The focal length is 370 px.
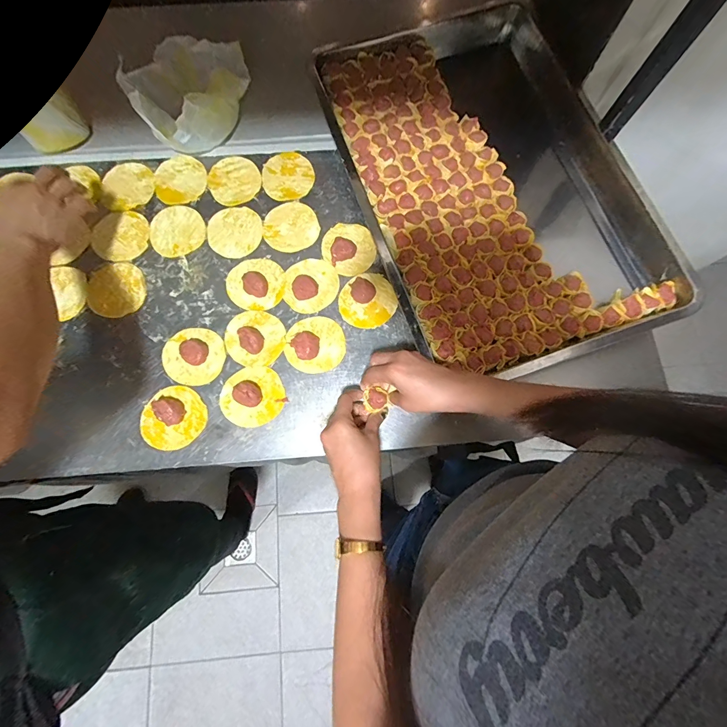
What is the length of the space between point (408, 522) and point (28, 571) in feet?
1.37

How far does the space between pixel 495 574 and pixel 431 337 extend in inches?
13.42

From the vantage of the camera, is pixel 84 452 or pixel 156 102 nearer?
pixel 84 452

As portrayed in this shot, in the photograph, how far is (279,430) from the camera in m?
0.49

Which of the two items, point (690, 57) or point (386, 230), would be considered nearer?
point (386, 230)

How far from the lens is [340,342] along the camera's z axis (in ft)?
1.71

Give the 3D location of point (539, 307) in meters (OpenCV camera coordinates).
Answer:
(0.241, -0.076, 0.505)

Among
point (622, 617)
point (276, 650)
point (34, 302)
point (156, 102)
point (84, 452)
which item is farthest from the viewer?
point (276, 650)

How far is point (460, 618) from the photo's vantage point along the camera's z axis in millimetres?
176

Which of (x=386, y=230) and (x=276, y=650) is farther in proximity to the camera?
(x=276, y=650)

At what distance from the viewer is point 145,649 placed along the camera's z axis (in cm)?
109.2

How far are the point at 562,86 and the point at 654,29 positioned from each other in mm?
122

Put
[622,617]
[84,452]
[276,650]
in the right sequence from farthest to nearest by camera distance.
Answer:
[276,650] → [84,452] → [622,617]

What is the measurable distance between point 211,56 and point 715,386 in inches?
76.01

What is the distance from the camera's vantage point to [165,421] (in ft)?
1.56

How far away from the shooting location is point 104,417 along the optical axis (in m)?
0.49

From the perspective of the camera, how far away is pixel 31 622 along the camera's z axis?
14.78 inches

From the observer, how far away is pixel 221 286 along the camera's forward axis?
1.776ft

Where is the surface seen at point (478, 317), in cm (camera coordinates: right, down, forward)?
(15.5, -6.2, 49.9)

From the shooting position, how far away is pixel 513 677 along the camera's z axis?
5.82 inches

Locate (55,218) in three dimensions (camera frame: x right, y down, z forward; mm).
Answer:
(-374, -176, 447)

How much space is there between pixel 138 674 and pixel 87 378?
3.592 feet

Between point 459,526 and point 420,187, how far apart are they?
1.523 feet
